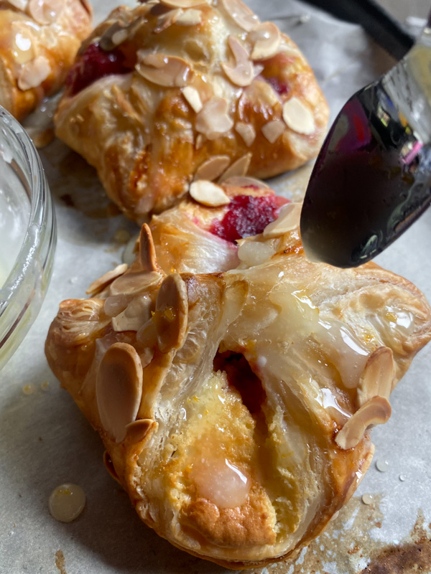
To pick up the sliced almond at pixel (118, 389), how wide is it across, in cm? about 0.9 cm
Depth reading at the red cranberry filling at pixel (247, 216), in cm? about 20.9 cm
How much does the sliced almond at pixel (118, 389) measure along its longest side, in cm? about 2.0 cm
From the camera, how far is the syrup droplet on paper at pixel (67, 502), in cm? about 18.4 cm
